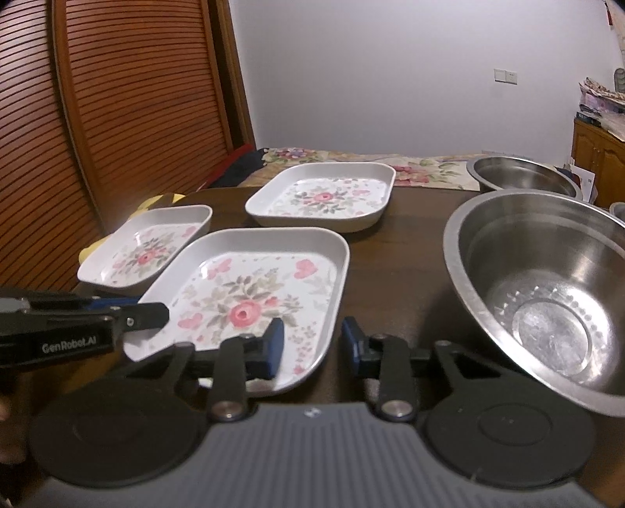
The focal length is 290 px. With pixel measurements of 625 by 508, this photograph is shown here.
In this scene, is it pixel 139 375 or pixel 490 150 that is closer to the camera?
pixel 139 375

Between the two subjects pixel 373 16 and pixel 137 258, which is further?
pixel 373 16

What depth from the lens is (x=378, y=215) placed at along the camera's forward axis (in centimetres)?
26.1

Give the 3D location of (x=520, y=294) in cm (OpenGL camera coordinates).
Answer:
(14.2, -2.5, -16.1)

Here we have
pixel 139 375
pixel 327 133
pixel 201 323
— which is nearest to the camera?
pixel 139 375

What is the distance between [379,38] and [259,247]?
6.671 ft

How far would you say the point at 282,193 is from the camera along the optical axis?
0.34 metres

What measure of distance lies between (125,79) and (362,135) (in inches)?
66.66

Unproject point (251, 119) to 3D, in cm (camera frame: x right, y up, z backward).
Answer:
(-52.9, 115.2, -217.3)

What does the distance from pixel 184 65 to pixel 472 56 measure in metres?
1.76

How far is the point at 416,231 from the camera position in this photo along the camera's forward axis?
24.4 cm

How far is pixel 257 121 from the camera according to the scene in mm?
2173

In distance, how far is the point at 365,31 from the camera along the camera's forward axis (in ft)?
4.92

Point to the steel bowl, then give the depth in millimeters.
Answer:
(547,289), 156 millimeters

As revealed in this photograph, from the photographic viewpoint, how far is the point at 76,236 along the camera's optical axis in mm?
611

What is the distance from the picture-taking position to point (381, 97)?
69.91 inches

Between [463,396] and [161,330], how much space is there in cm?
17.3

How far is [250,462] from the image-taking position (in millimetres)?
42
